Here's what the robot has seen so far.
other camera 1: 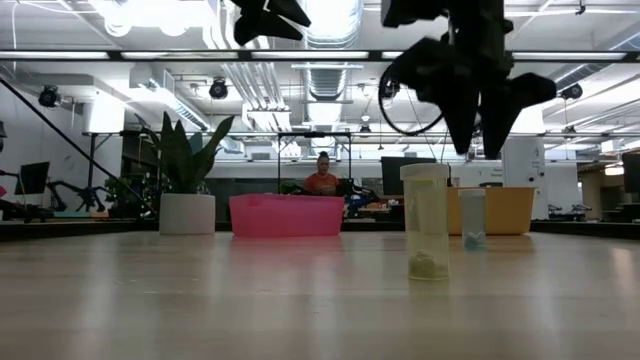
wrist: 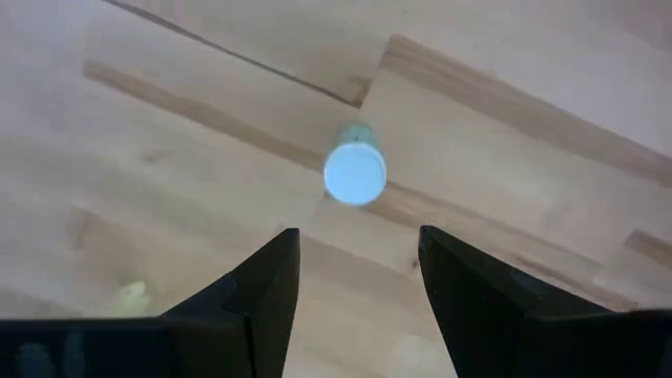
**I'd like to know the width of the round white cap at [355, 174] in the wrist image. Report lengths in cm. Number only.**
2.5

